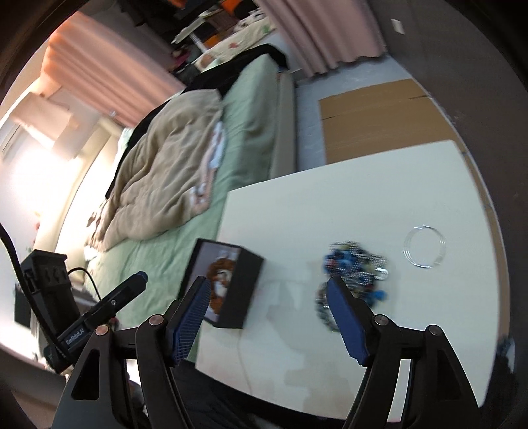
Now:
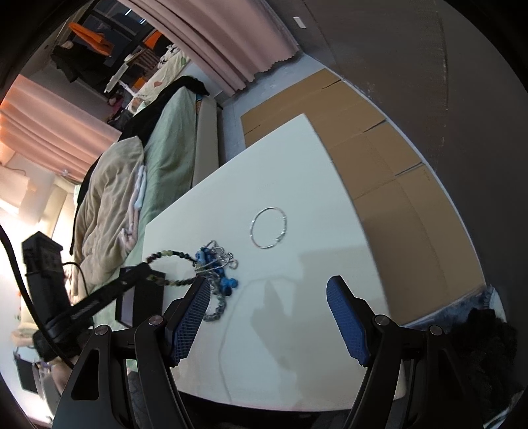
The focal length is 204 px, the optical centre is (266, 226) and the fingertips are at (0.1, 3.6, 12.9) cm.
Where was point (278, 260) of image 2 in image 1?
[434, 284]
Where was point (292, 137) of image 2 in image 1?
[438, 161]
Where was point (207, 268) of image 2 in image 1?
[351, 272]
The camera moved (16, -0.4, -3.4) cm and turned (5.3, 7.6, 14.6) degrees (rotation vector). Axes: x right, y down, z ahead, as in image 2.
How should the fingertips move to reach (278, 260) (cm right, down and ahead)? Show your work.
In image 1: (434, 284)
Lens distortion: too large to triangulate
Depth ≈ 21.5 cm
Right of the camera = (x - centre x) · depth / focal length = (278 - 266) · 21.5 / 204 = 1.3 cm
Down from the camera = (y - centre y) · depth / focal length = (260 - 226) · 21.5 / 204 = 3.6 cm
From the fingertips = (right, down, depth) - fingertips = (1.3, 3.6, 21.5) - (0.1, 3.6, 12.9) = (1.2, 0.0, 8.6) cm
Between the fingers? no
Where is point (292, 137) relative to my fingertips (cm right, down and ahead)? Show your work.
In image 1: (438, 161)
Lens distortion: too large to triangulate
Depth ≈ 26.4 cm
Right of the camera ≈ 3.6 cm
Down from the camera ≈ -12.6 cm
From the fingertips = (right, down, depth) - fingertips = (3.6, -12.6, 26.4) - (0.1, 3.6, 12.9) = (3.5, -16.2, 13.5) cm
Between the fingers? no
